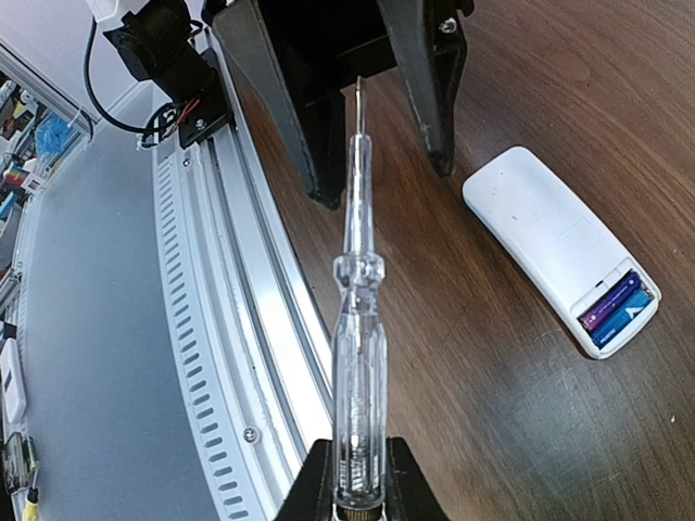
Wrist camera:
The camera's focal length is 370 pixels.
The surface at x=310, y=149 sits 0.101 m from the camera.
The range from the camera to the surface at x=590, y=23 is 0.245 m.
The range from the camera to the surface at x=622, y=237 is 0.181 m.
